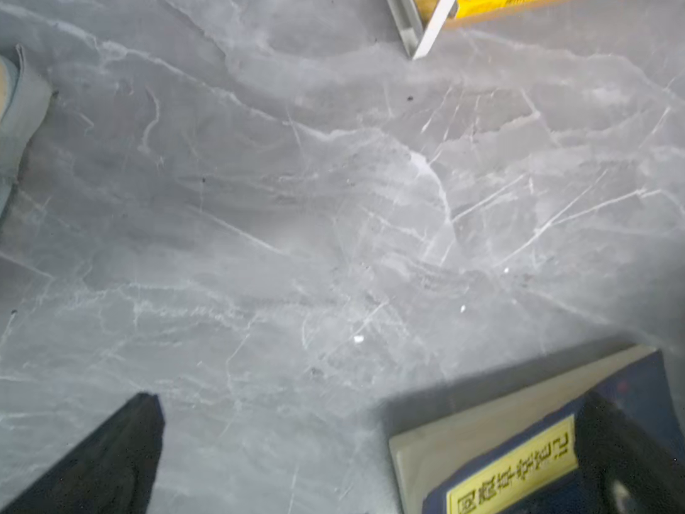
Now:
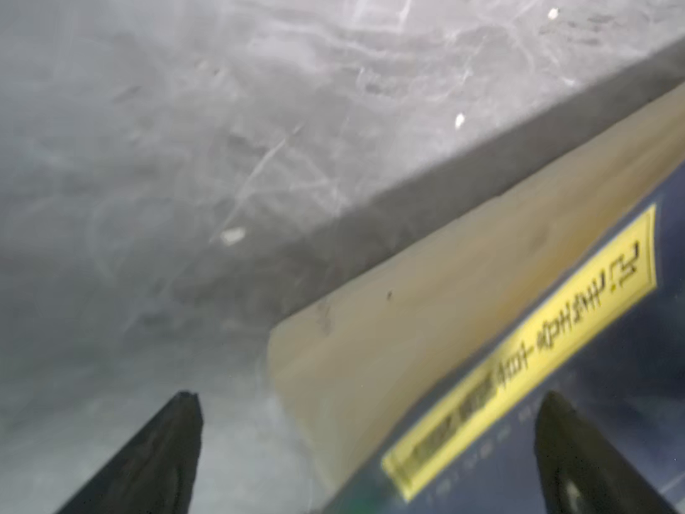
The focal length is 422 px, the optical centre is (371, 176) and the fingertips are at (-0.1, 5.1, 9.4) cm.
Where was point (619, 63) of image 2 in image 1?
[537, 298]
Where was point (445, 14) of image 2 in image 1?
[460, 262]
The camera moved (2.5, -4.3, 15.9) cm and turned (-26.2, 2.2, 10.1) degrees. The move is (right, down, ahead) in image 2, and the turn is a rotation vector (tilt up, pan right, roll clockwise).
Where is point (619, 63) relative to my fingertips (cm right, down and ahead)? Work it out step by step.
Same point in image 1: (537, 298)
Lens distortion: small
Without the rotation = (537, 298) rotated by (26.2, -2.2, -10.1) degrees = (518, 73)
Shift in x = 518 − 619 = -101 px
Pixels from centre = 518 − 371 = 147 px
Depth = (focal length × move right − pixels from centre × move ahead) ÷ shift = (422 × 2.5 − 147 × 15.9) ÷ (-101) = (1055 − 2337.3) ÷ (-101) = -1282.3 ÷ (-101) = 12.7 cm
Right of the camera ≈ 7.5 cm
Down from the camera ≈ -3.2 cm
Offset = (right, down, depth) − fingertips = (7.5, -3.2, 12.7) − (-0.1, 5.1, 9.4) = (7.6, -8.3, 3.3) cm
Between the fingers? no
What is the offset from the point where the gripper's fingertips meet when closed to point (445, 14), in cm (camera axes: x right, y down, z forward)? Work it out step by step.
Same point in image 1: (460, 262)
Lens distortion: small, but non-square pixels can throw off triangulation
Estimated depth ≈ 11.6 cm
Right of the camera ≈ 2.0 cm
Down from the camera ≈ -4.2 cm
Offset = (right, down, depth) − fingertips = (2.0, -4.2, 11.6) − (-0.1, 5.1, 9.4) = (2.1, -9.3, 2.2) cm
Between the fingers? no
